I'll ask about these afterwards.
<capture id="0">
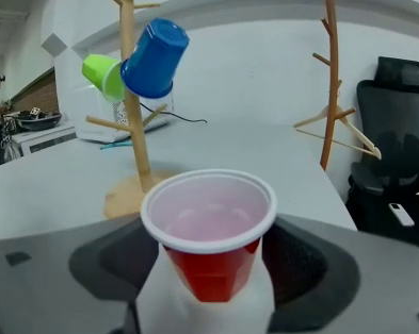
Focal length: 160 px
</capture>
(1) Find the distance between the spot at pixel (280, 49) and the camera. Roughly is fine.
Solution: 0.68 m.
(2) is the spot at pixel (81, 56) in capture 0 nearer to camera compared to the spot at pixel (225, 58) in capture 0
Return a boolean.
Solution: False
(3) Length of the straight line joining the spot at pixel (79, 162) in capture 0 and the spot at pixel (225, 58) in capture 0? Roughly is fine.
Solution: 0.89 m.
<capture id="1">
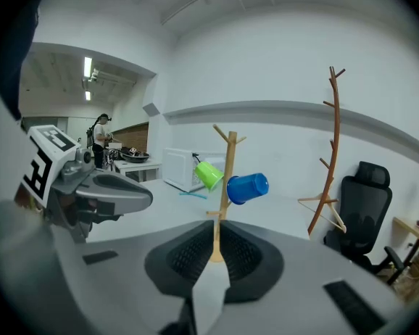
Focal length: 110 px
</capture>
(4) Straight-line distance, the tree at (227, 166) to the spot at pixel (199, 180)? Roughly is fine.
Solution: 0.47 m.
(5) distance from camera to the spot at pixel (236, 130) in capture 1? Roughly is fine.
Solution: 1.06 m.
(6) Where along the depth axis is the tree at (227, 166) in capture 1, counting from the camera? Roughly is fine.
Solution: 0.27 m.
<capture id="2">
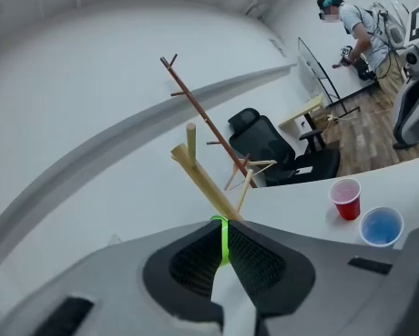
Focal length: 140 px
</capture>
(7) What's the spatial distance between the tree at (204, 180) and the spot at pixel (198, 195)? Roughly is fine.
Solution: 0.86 m.
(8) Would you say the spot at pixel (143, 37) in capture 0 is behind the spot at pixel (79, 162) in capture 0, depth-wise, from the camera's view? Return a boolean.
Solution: False
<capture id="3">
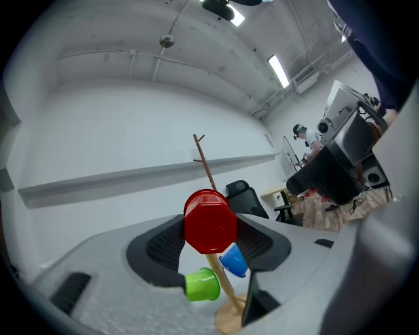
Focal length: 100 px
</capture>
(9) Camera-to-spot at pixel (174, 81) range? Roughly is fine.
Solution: 1.42 m.
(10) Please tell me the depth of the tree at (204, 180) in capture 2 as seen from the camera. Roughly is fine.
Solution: 0.17 m.
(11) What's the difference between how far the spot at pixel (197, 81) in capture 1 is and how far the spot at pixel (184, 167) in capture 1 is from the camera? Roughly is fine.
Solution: 0.50 m.
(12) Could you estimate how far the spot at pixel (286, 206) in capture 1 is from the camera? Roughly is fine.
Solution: 0.56 m.
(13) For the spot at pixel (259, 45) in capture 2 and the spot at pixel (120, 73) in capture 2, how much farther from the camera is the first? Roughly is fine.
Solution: 0.99 m.
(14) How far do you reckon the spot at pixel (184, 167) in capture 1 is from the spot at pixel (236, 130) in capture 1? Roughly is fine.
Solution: 0.71 m.
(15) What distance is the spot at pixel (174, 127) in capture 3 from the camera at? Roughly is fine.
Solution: 1.10 m.
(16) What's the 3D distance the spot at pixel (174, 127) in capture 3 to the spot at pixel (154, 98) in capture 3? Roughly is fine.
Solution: 0.61 m.
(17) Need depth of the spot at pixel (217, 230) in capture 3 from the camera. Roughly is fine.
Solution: 0.08 m.
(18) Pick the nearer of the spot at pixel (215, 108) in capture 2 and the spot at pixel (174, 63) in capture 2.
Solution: The spot at pixel (174, 63) in capture 2.
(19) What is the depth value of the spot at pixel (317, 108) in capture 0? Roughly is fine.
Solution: 0.76 m.
